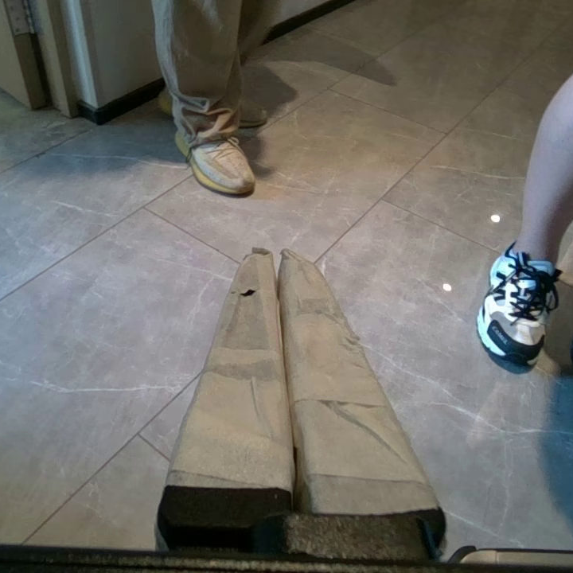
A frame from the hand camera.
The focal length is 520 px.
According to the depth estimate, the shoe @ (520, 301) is 93cm from the camera.
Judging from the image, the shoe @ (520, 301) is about 20cm long.
